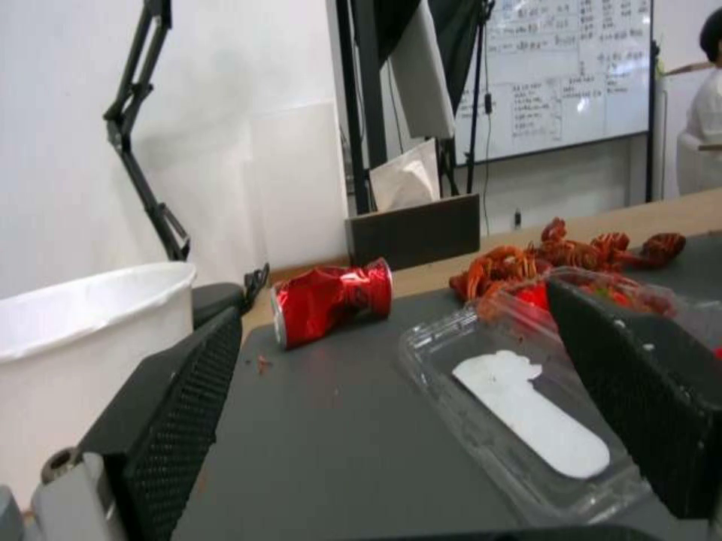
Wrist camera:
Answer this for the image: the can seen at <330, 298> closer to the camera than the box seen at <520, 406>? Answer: No.
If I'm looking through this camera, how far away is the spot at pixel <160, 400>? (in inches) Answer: 3.0 in.
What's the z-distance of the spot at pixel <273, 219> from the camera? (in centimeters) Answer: 66.2 cm.
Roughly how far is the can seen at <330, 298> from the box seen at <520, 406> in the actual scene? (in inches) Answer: 8.6 in.
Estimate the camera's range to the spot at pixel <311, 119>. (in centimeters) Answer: 63.5 cm.
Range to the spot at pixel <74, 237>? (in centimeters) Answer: 67.4 cm.
